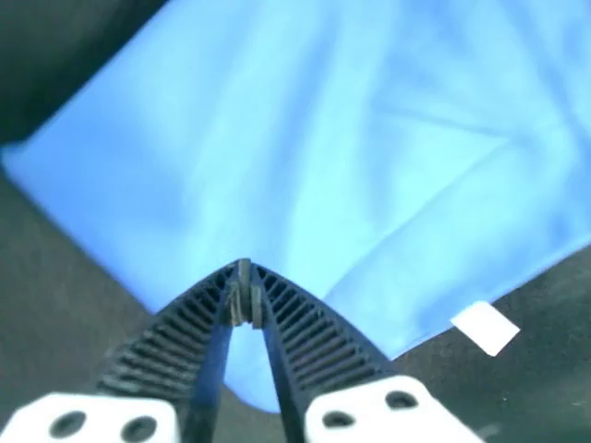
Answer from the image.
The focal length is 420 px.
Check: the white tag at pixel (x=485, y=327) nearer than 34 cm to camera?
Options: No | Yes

Yes

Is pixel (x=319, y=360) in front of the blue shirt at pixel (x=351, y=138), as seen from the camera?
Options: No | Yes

Yes

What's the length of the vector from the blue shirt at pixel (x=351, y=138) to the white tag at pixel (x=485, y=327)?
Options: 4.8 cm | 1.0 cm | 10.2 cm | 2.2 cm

10.2 cm

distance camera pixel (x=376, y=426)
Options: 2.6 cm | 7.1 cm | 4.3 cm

7.1 cm

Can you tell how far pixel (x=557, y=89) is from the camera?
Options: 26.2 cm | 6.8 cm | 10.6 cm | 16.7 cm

16.7 cm

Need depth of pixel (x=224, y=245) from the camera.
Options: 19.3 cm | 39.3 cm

19.3 cm

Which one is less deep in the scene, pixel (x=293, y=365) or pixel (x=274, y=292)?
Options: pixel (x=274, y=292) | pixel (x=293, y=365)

pixel (x=293, y=365)

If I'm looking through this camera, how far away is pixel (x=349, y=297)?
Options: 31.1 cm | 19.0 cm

19.0 cm

